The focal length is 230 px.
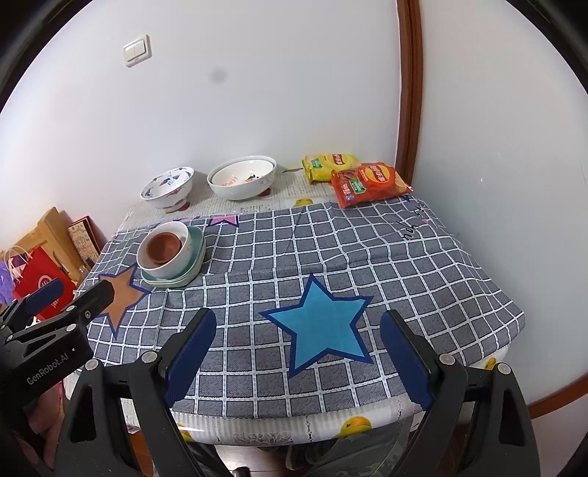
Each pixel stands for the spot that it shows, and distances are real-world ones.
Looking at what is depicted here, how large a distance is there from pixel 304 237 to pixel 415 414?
38.4 centimetres

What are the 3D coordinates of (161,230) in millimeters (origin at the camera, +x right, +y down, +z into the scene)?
(-285, -40, 407)

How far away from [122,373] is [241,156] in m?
0.70

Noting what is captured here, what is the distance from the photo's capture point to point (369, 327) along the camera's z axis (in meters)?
0.31

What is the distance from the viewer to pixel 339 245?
1.457ft

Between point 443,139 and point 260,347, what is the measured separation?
688mm

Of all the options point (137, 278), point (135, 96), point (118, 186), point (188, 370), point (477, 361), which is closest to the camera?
point (188, 370)

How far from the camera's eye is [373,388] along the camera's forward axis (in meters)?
0.25

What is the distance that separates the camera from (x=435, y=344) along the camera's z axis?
0.27 meters

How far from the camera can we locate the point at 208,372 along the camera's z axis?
0.28 metres

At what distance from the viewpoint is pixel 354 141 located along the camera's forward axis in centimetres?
67.3

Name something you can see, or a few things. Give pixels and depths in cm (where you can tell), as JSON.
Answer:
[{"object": "blue-patterned bowl", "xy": [168, 186], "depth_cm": 63.4}, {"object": "blue star", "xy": [320, 327], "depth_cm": 32.2}, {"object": "large white bowl", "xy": [240, 178]}]

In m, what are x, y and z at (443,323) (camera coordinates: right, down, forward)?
(0.230, 0.117, 0.293)

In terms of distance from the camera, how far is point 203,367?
0.28 metres

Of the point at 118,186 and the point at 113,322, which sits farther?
the point at 118,186

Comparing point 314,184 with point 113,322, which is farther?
point 314,184

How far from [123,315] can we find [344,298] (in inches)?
16.93

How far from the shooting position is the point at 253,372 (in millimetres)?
279
